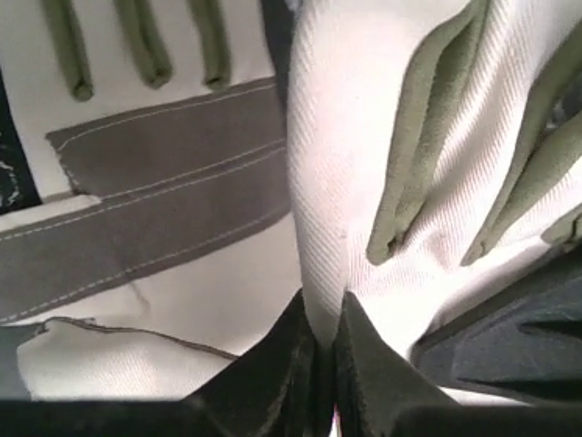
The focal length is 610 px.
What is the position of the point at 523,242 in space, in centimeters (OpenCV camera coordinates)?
(6.5, 0.7, 16.7)

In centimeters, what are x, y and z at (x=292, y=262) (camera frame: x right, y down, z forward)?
(0.1, 2.5, 35.1)

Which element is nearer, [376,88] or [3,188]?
[376,88]

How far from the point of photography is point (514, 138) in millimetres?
143

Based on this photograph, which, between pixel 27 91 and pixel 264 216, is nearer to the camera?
pixel 27 91

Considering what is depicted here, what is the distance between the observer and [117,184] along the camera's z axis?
0.28 meters

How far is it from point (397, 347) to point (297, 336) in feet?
0.28

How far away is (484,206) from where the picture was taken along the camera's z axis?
151 mm

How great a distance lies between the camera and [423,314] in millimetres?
179

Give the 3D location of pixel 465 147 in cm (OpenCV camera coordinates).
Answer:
(4.2, -1.7, 14.5)

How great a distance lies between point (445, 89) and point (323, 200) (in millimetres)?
37

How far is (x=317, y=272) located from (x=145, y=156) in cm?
17.5

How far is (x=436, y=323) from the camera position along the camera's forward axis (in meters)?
0.18

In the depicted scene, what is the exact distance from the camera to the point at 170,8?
0.31 metres

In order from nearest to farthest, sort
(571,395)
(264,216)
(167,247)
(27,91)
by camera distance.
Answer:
1. (571,395)
2. (27,91)
3. (167,247)
4. (264,216)

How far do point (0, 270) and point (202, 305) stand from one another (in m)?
0.09

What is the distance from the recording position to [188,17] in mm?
316

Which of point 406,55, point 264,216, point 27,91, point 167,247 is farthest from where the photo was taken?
point 264,216

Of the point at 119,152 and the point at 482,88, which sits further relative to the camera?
the point at 119,152

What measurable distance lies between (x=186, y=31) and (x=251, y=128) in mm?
59

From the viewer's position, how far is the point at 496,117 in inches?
5.52

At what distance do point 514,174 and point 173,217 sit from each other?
18.7 centimetres

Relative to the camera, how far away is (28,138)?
27.1 cm
